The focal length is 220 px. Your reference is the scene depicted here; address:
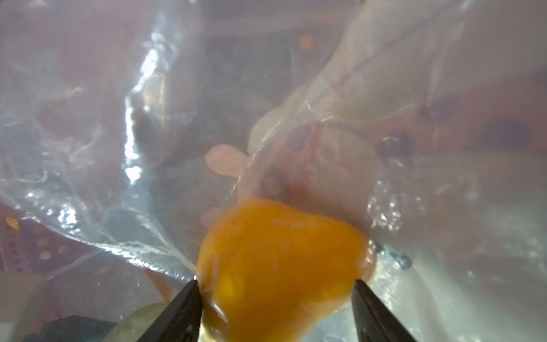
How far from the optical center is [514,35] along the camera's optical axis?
7.7cm

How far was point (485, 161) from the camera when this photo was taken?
8.7 centimetres

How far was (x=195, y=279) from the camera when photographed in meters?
0.098

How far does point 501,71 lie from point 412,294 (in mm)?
99

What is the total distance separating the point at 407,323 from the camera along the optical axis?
0.112 meters

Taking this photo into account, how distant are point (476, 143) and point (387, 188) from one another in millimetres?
38

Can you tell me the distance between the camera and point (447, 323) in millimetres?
102

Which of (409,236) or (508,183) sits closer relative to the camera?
(508,183)

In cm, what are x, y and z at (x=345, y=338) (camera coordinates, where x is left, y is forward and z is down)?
(-4.4, 13.4, 9.7)

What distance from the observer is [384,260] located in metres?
0.115

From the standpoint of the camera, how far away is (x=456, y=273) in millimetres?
98

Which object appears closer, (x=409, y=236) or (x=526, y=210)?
(x=526, y=210)

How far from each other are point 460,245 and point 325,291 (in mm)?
64

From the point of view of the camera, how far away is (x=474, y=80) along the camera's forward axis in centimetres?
8.5

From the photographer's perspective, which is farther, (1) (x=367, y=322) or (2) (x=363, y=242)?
(2) (x=363, y=242)

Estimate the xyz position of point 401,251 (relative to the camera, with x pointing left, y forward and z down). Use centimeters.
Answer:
(-6.5, 11.0, 3.8)

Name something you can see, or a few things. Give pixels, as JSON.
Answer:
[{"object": "yellow-orange fruit", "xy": [282, 249]}]

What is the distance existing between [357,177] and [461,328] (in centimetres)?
7.9
